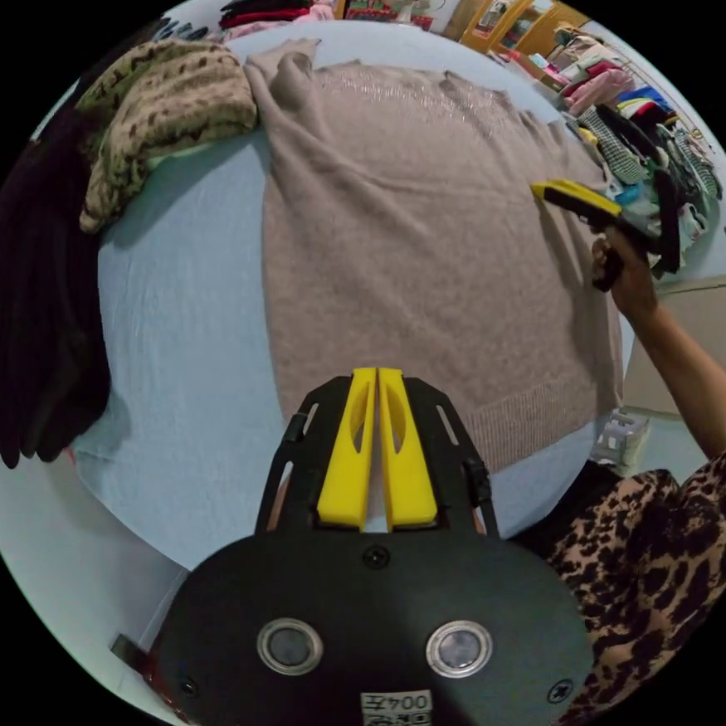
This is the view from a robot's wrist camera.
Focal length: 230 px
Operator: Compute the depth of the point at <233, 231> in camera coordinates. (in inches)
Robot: About 7.3 in.
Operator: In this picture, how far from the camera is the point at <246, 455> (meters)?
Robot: It's roughly 0.187 m from the lens.
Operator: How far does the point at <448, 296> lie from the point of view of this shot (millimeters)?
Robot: Close to 205 mm.
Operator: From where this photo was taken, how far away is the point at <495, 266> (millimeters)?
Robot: Looks like 210 mm.
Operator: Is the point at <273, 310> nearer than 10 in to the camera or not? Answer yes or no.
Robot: yes
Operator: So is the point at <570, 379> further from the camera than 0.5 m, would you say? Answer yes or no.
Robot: no
